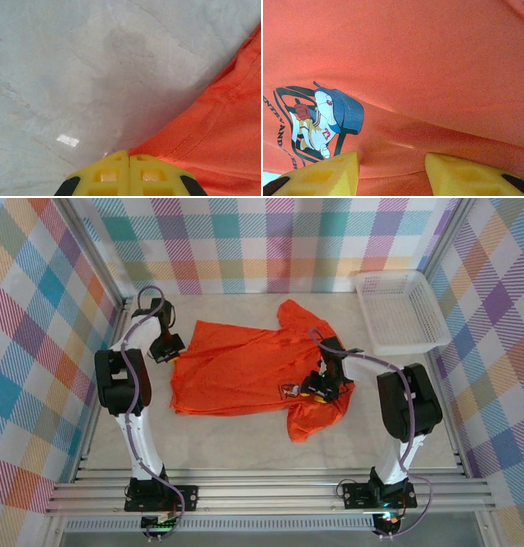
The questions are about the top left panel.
State whether the t-shirt at pixel (228, 135) appears left or right of the gripper.

right

What advance is still needed to bring the fingertips level with the t-shirt at pixel (228, 135)?

0.032 m

